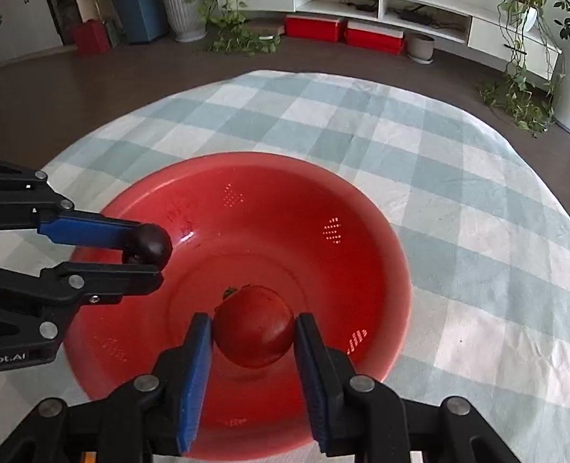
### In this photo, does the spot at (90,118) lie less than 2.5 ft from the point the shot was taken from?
no

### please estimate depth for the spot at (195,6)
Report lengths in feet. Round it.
6 ft from the camera.

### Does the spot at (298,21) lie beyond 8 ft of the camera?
no

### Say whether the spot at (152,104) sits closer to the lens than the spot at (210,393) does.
no

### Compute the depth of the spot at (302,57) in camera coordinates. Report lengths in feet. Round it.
About 5 ft from the camera.

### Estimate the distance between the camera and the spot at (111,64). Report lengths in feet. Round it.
Estimated at 6 ft.

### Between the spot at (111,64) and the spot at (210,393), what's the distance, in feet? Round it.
I'd say 8 ft.

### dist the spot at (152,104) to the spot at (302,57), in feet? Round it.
Best guess: 5 ft.

